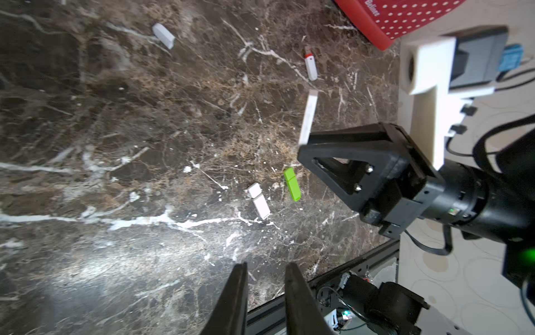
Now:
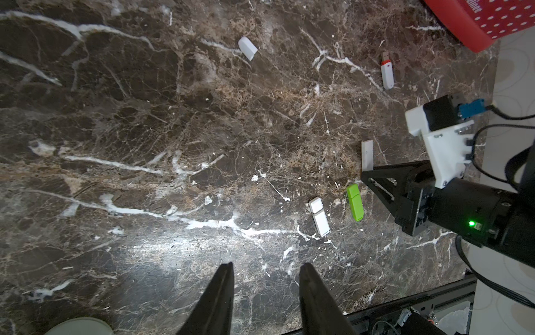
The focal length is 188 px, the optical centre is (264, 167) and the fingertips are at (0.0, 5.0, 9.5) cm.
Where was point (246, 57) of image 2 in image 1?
[164, 44]
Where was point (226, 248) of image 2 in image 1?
[161, 244]
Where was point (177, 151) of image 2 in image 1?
[89, 146]
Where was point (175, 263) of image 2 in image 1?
[100, 268]
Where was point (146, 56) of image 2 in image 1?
[33, 38]
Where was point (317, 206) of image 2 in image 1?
[255, 191]
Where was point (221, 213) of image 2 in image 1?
[151, 208]
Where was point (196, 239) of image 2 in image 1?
[124, 239]
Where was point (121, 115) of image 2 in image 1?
[4, 107]
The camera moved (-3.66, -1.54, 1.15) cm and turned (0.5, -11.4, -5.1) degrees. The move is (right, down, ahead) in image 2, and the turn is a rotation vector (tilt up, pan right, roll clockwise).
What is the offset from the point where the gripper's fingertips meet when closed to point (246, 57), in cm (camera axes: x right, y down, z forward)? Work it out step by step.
Same point in image 1: (164, 44)
Lens distortion: small
Without the rotation = (164, 44) rotated by (-0.5, 11.4, 5.1) degrees = (218, 49)
Parallax in x = 218 - 246 = -28 px
Pixels from centre = 218 - 264 = -46 px
Depth = (focal length * move right - pixels from centre * move ahead) / parallax = (188 * (-3.66) - (-46) * 1.15) / (-28) = (-688.08 - (-52.9)) / (-28) = -635.18 / (-28) = 22.7 cm
Right of the camera ~ -2.3 cm
Down from the camera ~ -12.5 cm
Offset = (right, down, depth) - fingertips = (-2.3, -12.5, 22.7) - (0.0, 5.0, 9.5) = (-2.3, -17.5, 13.2) cm
If I closed now, would that point be between the fingertips? no
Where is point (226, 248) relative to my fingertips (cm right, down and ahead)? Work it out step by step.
Same point in image 1: (161, 244)
Lens distortion: small
Without the rotation = (161, 244) rotated by (-0.5, 11.4, 5.1) degrees = (199, 232)
Parallax in x = 199 - 226 = -27 px
Pixels from centre = 199 - 264 = -65 px
Depth = (focal length * move right - pixels from centre * move ahead) / parallax = (188 * (-3.66) - (-65) * 1.15) / (-27) = (-688.08 - (-74.75)) / (-27) = -613.33 / (-27) = 22.7 cm
Right of the camera ~ -4.7 cm
Down from the camera ~ 9.2 cm
Offset = (right, down, depth) - fingertips = (-4.7, 9.2, 22.7) - (0.0, 5.0, 9.5) = (-4.7, 4.2, 13.2) cm
If I closed now, would that point be between the fingertips? no
